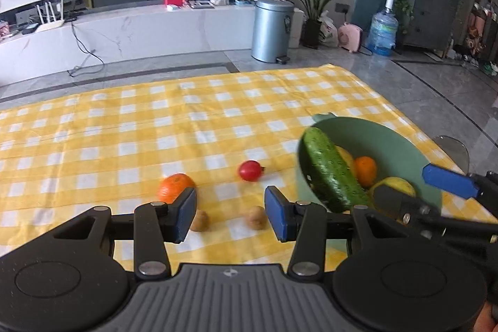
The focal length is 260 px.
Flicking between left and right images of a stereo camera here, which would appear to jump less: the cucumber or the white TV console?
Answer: The white TV console
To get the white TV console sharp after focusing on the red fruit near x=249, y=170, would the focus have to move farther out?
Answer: Yes
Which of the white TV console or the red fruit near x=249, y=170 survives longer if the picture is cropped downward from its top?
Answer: The red fruit
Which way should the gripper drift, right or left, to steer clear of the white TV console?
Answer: Right
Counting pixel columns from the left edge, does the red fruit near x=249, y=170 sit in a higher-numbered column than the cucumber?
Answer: No
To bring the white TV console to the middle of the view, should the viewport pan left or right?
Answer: Left
